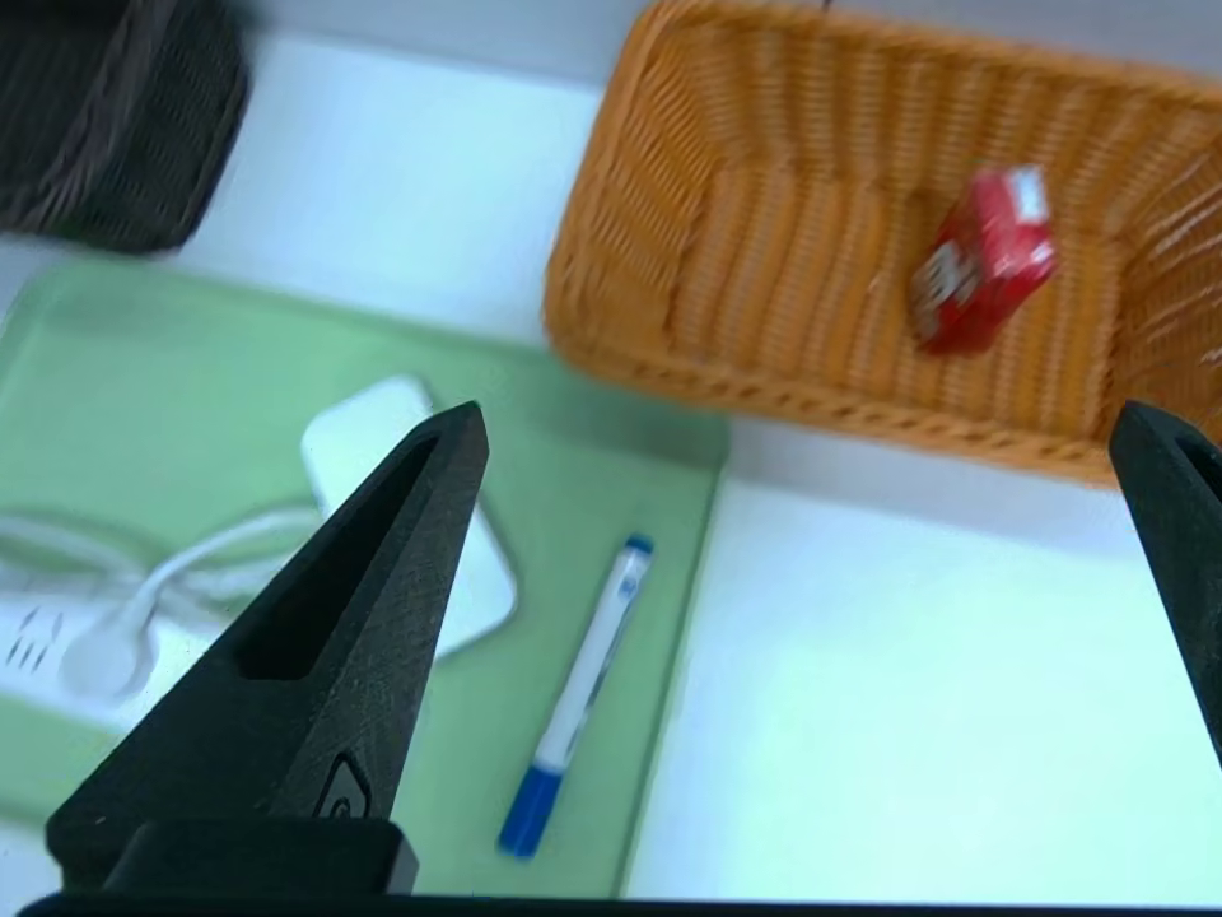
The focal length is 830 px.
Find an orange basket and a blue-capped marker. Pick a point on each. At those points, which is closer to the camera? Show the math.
Orange basket: pixel (800, 125), depth ≈ 42.4 cm
Blue-capped marker: pixel (540, 787), depth ≈ 35.4 cm
Depths: 35.4 < 42.4
Closer: blue-capped marker
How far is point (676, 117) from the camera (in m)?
0.40
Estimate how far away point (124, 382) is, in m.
0.42
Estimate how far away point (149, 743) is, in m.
0.07
